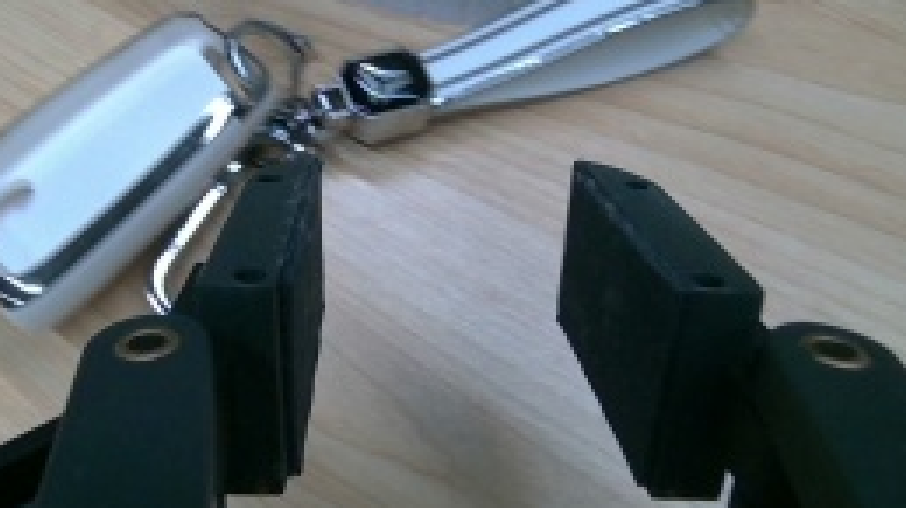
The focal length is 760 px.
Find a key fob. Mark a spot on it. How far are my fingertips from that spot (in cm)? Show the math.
Where the fingertips would meet: pixel (443, 240), depth ≈ 11.2 cm
Key fob: pixel (82, 180), depth ≈ 13.5 cm
Ahead = object depth - fingertip depth = 13.5 - 11.2 = 2.3 cm
Right of the fingertips ≈ -6.2 cm
Down from the fingertips ≈ -0.9 cm
Straight-line distance = √(ahead² + right² + down²) = √(2.3² + (-6.2)² + (-0.9)²) = 6.7 cm
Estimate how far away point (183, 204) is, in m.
0.145
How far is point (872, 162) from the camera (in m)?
0.157
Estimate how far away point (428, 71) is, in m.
0.156
